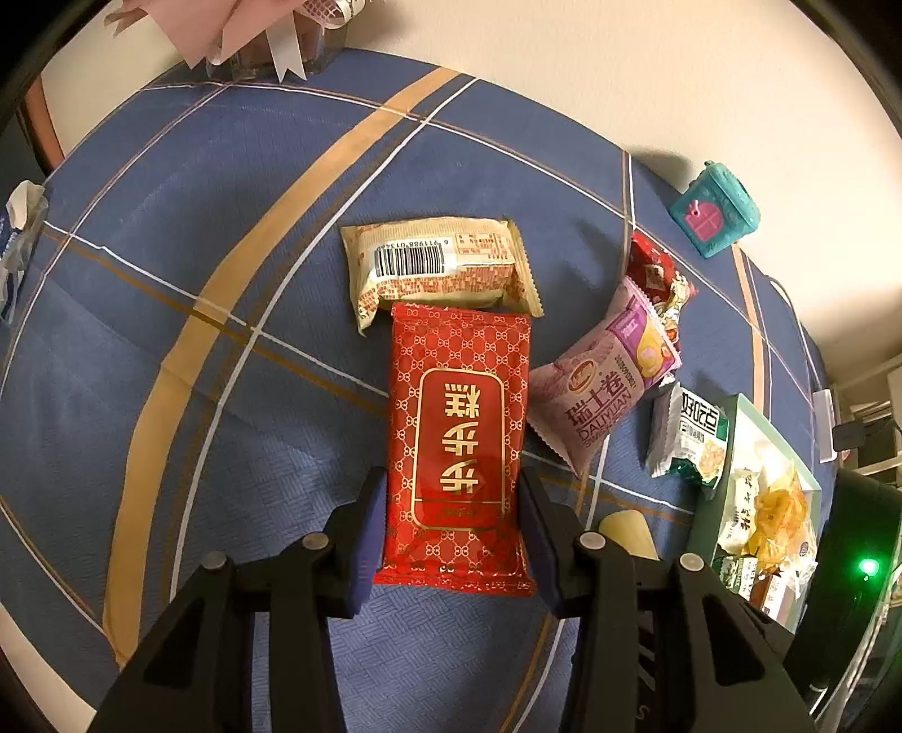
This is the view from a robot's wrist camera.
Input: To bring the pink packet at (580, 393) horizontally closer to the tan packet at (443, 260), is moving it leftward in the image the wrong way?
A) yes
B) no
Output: B)
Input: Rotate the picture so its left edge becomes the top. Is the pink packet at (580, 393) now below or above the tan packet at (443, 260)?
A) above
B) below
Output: B)
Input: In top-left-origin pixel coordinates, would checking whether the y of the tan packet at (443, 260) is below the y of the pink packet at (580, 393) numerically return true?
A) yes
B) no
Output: A)
